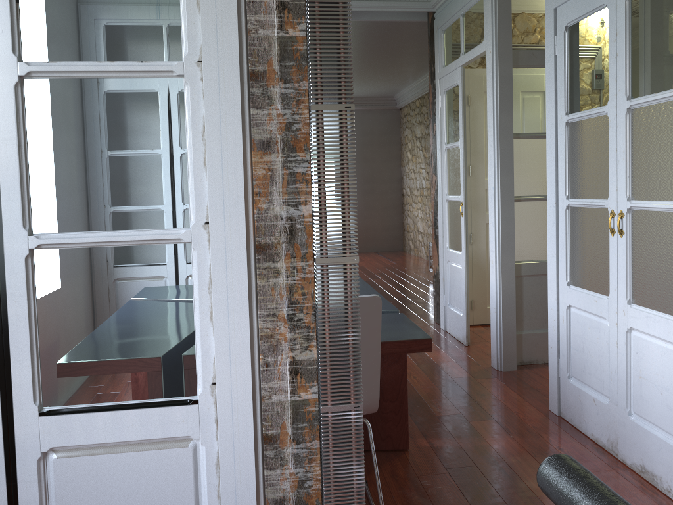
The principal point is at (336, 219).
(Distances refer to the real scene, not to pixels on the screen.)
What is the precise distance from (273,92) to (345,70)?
0.64ft

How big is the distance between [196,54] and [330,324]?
0.78 metres

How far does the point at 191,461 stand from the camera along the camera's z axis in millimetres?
1559

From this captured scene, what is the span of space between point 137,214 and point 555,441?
2364 mm

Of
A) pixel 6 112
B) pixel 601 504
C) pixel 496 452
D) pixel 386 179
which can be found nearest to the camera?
pixel 601 504

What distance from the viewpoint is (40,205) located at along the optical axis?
1.48 meters

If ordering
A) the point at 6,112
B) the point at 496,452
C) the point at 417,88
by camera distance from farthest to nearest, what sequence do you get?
the point at 417,88, the point at 496,452, the point at 6,112

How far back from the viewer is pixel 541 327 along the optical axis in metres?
4.10

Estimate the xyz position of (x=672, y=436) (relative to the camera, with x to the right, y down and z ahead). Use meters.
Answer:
(1.34, 0.86, 2.32)

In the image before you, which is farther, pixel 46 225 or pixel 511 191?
pixel 511 191

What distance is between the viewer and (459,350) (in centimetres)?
448

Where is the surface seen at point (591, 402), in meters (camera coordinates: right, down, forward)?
(1.25, 0.90, 2.86)

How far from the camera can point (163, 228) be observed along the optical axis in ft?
5.00

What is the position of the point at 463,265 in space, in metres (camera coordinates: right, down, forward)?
(1.00, 0.36, 4.58)

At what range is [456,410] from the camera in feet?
10.8

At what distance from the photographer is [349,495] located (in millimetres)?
1571

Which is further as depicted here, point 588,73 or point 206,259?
point 588,73

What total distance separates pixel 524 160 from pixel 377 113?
753cm

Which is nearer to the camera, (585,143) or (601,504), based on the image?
(601,504)

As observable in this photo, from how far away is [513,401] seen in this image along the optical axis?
11.2ft

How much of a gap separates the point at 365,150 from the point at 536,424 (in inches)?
340

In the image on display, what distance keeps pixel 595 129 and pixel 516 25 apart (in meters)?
2.76

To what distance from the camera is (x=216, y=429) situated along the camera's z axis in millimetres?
1552
